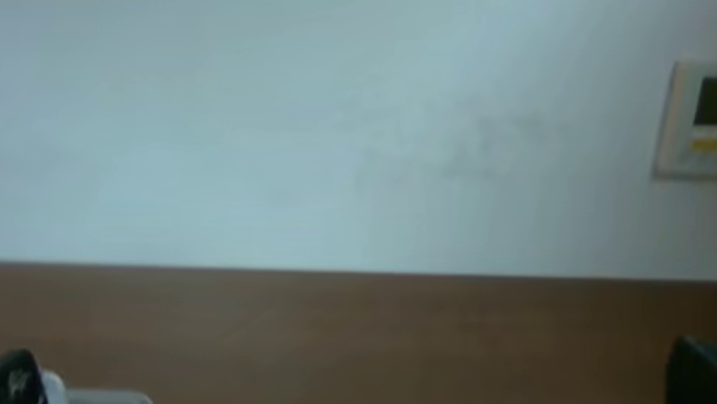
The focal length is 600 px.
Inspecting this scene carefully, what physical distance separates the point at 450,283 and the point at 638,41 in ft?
1.088

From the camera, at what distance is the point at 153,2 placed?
60.7 cm

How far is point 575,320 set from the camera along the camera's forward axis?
2.133ft

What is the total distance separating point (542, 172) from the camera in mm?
678

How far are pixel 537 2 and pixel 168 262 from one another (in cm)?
51.3

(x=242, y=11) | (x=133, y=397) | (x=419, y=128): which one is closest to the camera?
(x=133, y=397)

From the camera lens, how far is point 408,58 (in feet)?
2.065

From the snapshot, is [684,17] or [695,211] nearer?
[684,17]

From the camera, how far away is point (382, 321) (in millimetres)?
637

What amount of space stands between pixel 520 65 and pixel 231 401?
0.436m

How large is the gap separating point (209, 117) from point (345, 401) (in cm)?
33.3

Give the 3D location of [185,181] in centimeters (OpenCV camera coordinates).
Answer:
(-20.1, -2.4, 68.4)

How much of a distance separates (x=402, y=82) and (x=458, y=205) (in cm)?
15.8

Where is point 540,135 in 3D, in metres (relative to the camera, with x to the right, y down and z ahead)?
(0.199, -0.074, 0.662)

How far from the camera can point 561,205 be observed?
2.279 ft

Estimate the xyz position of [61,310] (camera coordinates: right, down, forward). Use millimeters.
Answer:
(-318, 116, 633)

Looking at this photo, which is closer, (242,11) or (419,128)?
(242,11)

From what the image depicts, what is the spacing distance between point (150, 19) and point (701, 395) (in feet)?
2.078

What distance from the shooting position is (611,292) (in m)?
0.704

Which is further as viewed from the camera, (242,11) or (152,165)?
(152,165)

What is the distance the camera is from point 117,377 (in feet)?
1.780

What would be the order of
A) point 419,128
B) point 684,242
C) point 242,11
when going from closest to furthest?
point 242,11 < point 419,128 < point 684,242

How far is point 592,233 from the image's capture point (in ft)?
2.322
